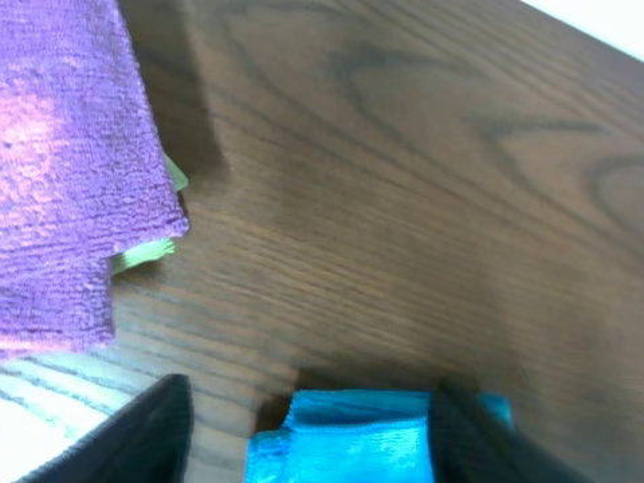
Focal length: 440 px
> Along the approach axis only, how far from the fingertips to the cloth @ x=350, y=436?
89 mm
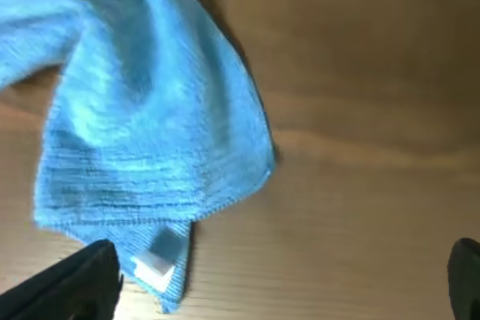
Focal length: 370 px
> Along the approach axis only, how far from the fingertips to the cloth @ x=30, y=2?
142 mm
